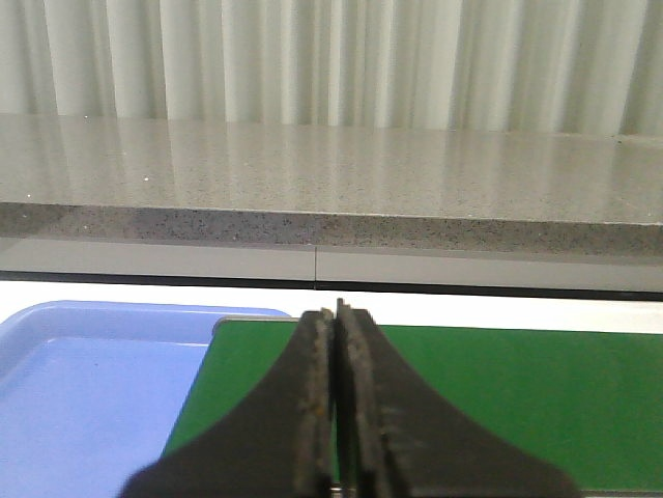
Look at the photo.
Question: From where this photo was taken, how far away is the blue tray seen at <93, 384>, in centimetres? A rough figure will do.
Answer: Around 43 centimetres.

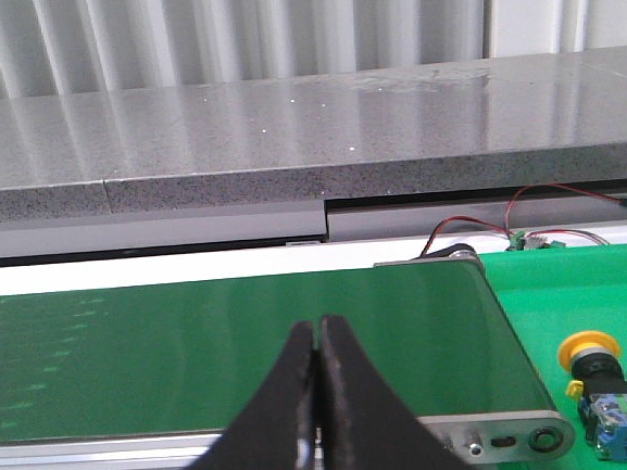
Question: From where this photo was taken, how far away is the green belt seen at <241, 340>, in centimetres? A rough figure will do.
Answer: Around 33 centimetres.

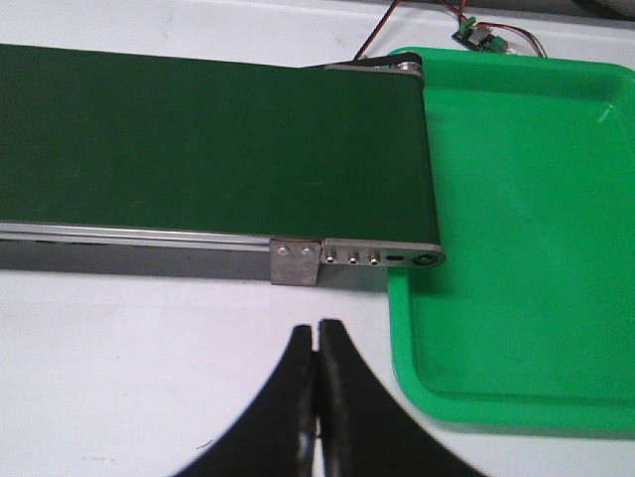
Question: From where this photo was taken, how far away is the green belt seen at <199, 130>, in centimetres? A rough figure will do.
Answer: Around 34 centimetres.

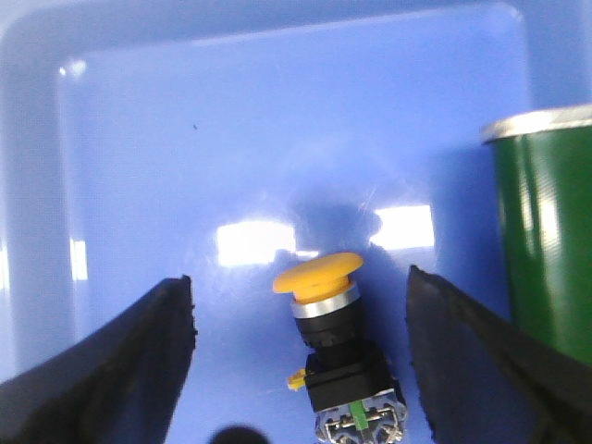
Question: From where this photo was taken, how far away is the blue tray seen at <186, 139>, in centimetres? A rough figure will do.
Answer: Around 21 centimetres.

